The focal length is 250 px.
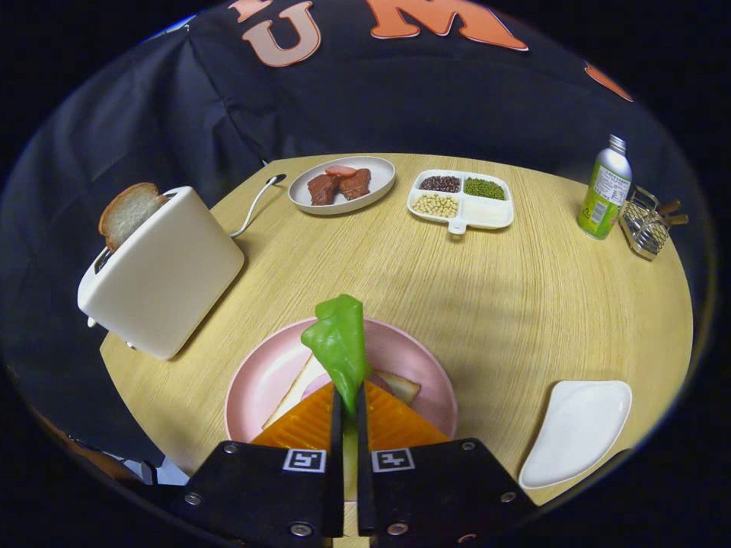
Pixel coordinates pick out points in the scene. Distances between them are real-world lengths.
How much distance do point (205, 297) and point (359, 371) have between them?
26.8cm

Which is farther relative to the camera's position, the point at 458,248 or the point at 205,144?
the point at 205,144

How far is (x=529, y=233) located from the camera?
0.296 metres

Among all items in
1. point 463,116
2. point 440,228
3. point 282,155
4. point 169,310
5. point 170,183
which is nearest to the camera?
point 169,310

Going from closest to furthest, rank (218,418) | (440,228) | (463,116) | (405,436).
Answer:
1. (405,436)
2. (218,418)
3. (440,228)
4. (463,116)

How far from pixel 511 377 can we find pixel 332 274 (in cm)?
24.9

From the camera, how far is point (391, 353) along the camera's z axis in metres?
0.214

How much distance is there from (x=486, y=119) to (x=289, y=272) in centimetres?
58.1

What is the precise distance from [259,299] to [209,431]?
0.214 metres

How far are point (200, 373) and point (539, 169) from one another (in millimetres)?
800

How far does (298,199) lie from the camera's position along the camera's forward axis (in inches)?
18.14

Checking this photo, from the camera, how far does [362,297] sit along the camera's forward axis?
0.935ft

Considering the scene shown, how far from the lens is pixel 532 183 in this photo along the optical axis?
37.0cm

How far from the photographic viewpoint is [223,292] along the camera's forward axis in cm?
33.6

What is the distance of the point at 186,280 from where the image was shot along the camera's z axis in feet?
0.838

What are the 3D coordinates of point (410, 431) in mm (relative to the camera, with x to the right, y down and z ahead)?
(20, 75, 83)

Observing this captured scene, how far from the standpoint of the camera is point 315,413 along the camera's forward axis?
99 mm

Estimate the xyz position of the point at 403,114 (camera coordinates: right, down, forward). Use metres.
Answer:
(0.110, -0.491, 0.535)

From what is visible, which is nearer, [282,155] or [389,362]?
[389,362]

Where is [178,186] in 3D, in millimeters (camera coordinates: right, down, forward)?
(-739, -416, 738)

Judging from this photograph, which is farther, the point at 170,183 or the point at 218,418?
the point at 170,183

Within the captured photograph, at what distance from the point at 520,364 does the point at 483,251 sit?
6.49 inches

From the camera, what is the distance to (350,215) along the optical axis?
401 millimetres
